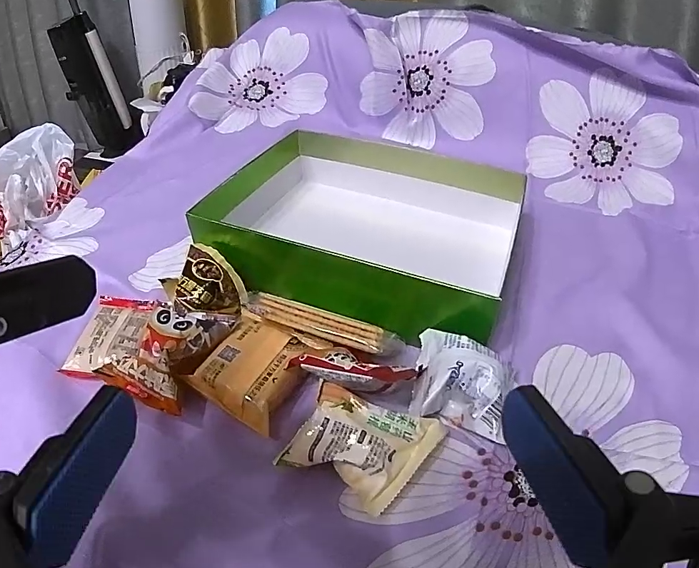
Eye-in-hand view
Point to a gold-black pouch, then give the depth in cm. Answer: (208,284), 32.5 centimeters
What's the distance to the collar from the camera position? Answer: no collar visible
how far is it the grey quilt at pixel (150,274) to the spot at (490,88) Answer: no grey quilt visible
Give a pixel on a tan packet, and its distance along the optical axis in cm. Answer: (251,369), 28.5 centimeters
